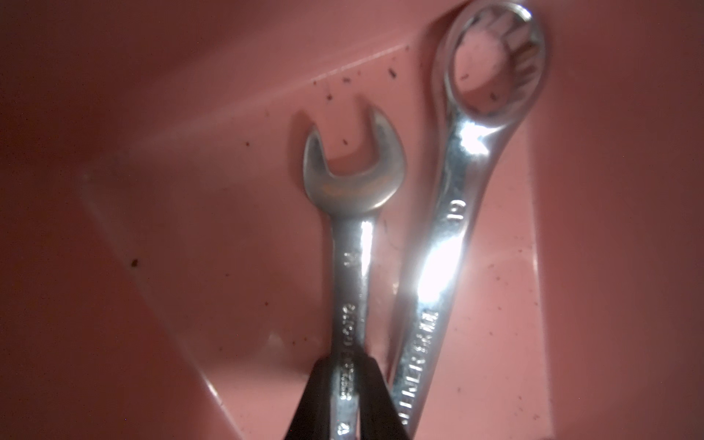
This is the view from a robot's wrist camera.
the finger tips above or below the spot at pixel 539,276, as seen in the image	below
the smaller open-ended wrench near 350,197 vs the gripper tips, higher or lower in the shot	higher
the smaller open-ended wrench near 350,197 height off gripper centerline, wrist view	0.059 meters up
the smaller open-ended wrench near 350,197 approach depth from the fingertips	0.010 meters
